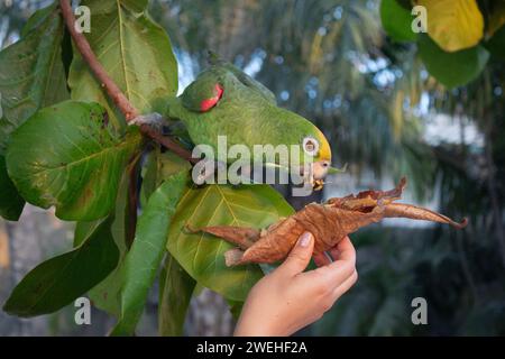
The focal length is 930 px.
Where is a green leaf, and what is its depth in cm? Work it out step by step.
Pixel: (147, 251)
Opposite edges: (119, 334), (174, 175)
Size in the image = √((174 - 119)² + (334 - 175)²) = 168 px
Real size ≈ 15.4 cm
Distance = focal length · real size / size in the image = 930 · 15.4 / 168 = 85.2 cm
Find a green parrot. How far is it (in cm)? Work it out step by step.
Pixel: (245, 117)
Opposite edges: (184, 90), (330, 155)
Size in the image = √((330 - 184)² + (155 - 90)²) = 160 px
Real size ≈ 15.3 cm
Distance = focal length · real size / size in the image = 930 · 15.3 / 160 = 88.9 cm
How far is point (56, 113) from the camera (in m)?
0.885
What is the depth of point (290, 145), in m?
0.835
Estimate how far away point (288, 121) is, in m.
0.850
